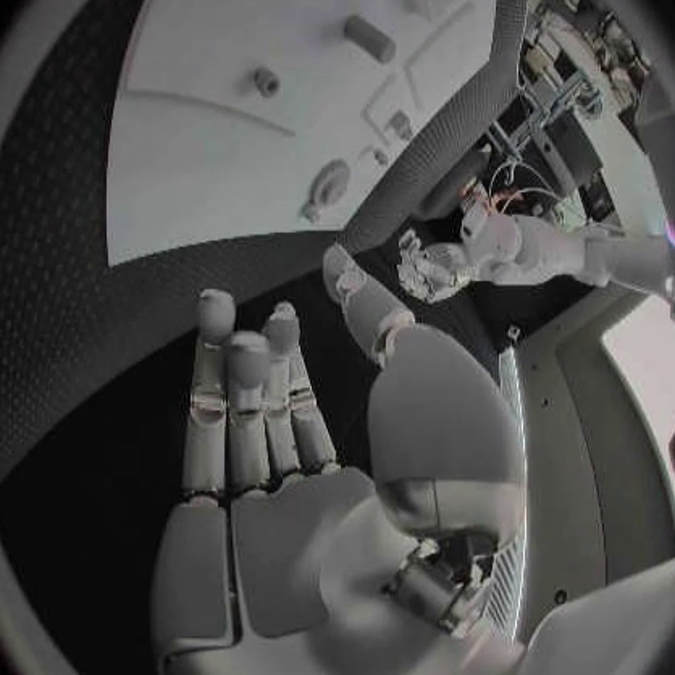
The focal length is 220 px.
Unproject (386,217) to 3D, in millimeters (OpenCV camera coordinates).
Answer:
(144, -283, 589)

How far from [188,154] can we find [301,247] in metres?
0.270

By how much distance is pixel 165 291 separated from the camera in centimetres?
19.4

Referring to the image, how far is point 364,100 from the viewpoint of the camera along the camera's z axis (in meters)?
0.176

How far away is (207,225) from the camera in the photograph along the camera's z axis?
173mm

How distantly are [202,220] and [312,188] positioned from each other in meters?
0.141

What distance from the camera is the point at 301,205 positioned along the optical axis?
0.862ft

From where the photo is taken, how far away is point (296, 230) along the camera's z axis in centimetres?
30.4

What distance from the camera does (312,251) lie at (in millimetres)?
422

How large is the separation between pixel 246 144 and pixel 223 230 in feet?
0.261

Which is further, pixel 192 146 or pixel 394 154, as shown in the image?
pixel 394 154

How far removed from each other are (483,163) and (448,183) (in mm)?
396

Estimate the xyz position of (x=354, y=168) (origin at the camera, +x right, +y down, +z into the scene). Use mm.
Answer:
(24, -196, 277)

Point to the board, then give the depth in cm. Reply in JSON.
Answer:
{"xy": [202, 186], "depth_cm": 13.8}

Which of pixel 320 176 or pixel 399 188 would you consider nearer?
pixel 320 176

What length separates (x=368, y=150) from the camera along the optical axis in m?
0.261

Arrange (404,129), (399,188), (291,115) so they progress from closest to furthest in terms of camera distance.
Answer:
(291,115)
(404,129)
(399,188)

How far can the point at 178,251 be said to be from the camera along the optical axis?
0.573 ft
